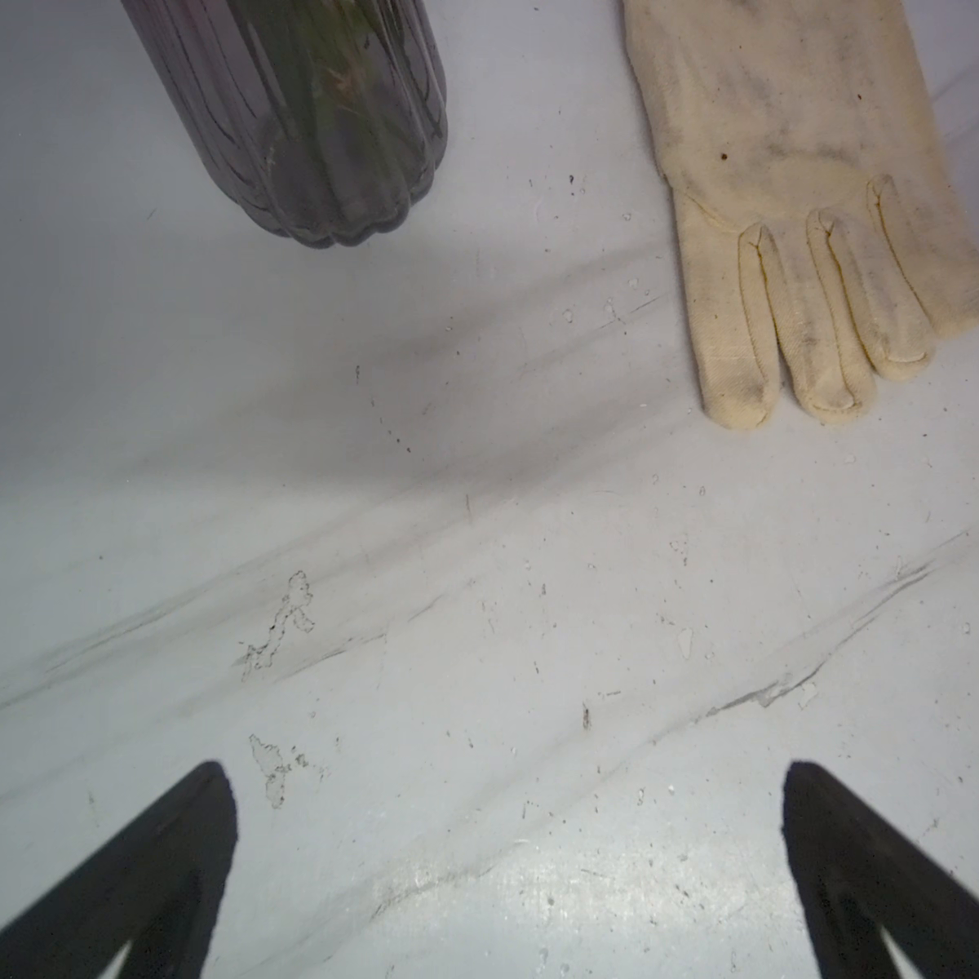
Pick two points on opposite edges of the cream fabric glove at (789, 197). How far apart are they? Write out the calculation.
Actual size ≈ 13.1 cm
Edge pixels: (676, 222), (945, 164)
Size in the image = √((945 - 676)² + (222 - 164)²) = 275 px
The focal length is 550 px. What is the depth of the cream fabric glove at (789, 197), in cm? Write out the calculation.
Distance from the camera = focal length · actual size / size in the image = 550 · 13.1 / 275 = 26.2 cm
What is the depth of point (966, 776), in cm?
23.4
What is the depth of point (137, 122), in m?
0.25
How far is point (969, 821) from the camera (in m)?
0.23
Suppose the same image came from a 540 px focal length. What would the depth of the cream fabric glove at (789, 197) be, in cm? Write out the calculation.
Distance from the camera = focal length · actual size / size in the image = 540 · 13.1 / 275 = 25.7 cm
